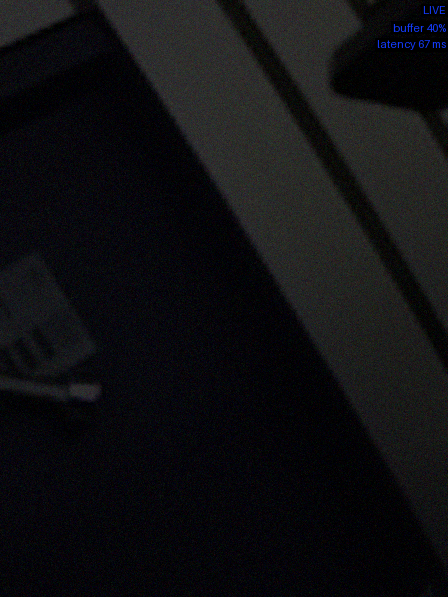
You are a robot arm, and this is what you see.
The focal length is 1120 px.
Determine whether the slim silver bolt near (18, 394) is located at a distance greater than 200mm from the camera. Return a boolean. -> true
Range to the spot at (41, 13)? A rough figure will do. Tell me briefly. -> About 366mm.
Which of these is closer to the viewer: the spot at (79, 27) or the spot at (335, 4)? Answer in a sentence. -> It looks like the spot at (79, 27) is nearer.
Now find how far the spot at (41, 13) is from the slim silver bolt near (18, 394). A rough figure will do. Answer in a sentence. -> I get 133mm.
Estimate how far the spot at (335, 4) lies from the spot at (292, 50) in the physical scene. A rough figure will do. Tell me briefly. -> ~30mm
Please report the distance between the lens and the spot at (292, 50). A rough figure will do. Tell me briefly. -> Close to 400mm.
